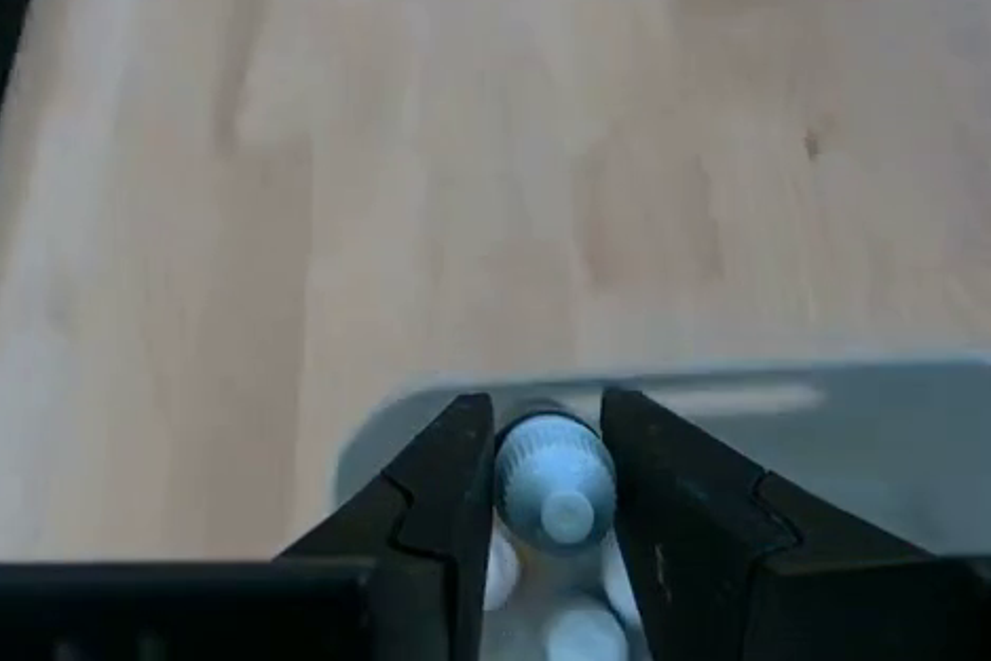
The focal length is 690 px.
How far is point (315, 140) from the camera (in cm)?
23.9
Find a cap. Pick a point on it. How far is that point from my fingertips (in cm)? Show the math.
Where the fingertips would meet: at (542, 407), depth ~ 11.0 cm
Cap: at (554, 467), depth ~ 8.5 cm
Ahead = object depth - fingertip depth = 8.5 - 11.0 = -2.5 cm
Right of the fingertips ~ -0.1 cm
Down from the fingertips ~ 0.3 cm
Total distance = sqrt(ahead**2 + right**2 + down**2) = sqrt((-2.5)**2 + (-0.1)**2 + 0.3**2) = 2.5 cm
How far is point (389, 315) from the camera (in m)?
0.213
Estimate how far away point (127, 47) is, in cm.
27.2
